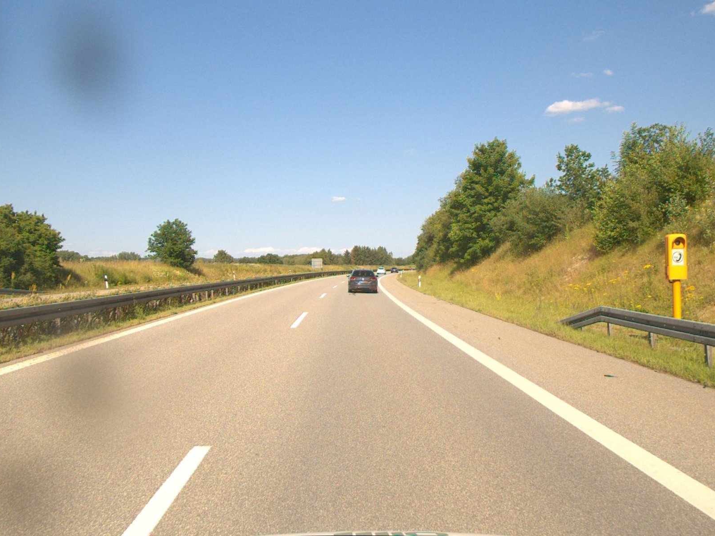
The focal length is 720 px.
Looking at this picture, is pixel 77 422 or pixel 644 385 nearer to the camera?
pixel 77 422

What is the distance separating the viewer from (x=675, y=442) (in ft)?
21.2

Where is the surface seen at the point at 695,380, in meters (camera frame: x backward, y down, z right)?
(-9.99, 1.48, 4.65)

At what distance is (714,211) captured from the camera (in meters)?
23.4

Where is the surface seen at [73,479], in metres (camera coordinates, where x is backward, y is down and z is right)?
(-5.22, 1.46, -2.06)

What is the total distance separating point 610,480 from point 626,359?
7272 millimetres

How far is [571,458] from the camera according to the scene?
19.5 feet

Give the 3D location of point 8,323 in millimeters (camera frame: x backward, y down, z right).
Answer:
(-12486, 911, -6064)

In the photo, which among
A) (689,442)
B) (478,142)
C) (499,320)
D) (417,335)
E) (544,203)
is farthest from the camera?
(478,142)

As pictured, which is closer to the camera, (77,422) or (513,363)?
(77,422)

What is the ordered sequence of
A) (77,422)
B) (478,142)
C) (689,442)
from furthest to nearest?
(478,142)
(77,422)
(689,442)

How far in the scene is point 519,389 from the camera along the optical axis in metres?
9.21

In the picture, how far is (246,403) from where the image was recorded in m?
8.11

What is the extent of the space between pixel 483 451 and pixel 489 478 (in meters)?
0.79

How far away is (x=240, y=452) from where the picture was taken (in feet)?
19.4

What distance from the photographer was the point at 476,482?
5256 mm

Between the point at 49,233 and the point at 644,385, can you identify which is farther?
the point at 49,233

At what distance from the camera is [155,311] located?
22245 millimetres

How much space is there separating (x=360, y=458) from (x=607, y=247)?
1121 inches

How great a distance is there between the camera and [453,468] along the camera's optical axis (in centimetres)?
554

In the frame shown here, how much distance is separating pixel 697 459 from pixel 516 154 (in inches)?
2438

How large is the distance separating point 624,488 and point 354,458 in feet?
6.71

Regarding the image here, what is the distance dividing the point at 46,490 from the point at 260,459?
1.62m
